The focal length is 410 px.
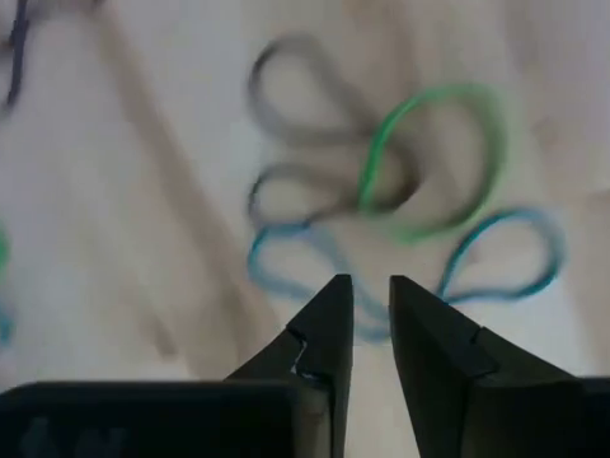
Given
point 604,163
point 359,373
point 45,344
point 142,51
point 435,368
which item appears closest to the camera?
point 435,368

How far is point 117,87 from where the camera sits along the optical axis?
0.173 metres

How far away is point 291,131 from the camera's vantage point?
164mm

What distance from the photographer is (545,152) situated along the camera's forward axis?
0.486ft

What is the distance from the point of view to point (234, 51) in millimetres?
160

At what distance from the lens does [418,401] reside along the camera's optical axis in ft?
0.261

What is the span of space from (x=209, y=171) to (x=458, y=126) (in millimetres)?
101

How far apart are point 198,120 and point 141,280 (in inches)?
3.12

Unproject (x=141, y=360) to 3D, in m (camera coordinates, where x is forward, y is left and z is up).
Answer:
(0.211, 0.080, -0.065)

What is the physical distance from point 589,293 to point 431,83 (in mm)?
107

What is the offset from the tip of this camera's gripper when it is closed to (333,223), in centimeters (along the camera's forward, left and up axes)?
(6.4, 0.8, 2.0)

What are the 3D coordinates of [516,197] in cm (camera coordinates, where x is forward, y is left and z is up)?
(15.5, -8.2, 1.2)

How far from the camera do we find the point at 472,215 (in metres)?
0.160

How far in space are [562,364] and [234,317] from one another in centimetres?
14.7

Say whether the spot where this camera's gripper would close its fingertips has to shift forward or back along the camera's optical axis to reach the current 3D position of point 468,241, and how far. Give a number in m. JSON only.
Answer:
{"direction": "forward", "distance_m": 0.055}

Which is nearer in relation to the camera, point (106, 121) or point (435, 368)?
point (435, 368)

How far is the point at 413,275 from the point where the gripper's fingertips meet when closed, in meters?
0.069

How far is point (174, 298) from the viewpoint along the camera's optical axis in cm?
19.7

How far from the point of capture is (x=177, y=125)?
0.172 meters

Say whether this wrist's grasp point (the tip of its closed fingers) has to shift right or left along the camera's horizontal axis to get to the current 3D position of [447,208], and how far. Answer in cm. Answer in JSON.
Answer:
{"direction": "right", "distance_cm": 3.7}

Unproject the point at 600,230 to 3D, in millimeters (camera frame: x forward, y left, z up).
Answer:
(152, -116, -1)

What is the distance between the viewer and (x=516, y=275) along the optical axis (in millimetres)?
164

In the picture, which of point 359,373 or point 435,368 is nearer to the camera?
point 435,368

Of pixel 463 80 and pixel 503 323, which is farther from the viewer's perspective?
pixel 503 323

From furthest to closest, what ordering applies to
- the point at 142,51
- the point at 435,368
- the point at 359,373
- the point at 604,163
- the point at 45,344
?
the point at 45,344, the point at 359,373, the point at 142,51, the point at 604,163, the point at 435,368
